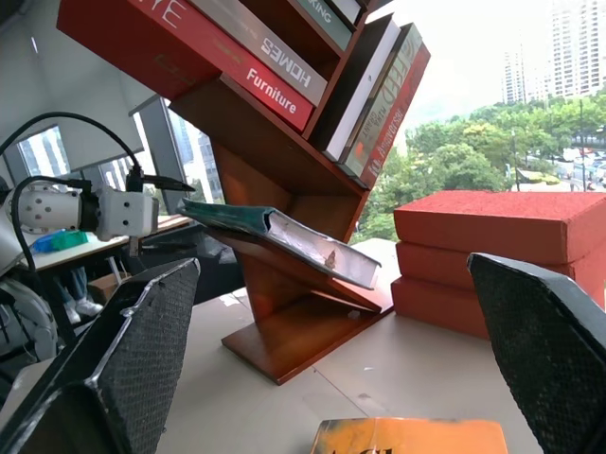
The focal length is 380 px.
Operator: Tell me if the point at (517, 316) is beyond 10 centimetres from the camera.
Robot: Nope.
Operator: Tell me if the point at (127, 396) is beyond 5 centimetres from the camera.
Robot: Yep.
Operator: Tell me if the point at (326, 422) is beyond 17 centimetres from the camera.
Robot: Yep.
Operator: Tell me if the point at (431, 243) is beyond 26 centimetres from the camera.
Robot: Yep.
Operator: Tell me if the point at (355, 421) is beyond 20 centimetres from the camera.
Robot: Yep.
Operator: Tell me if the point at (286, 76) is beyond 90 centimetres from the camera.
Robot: Nope.
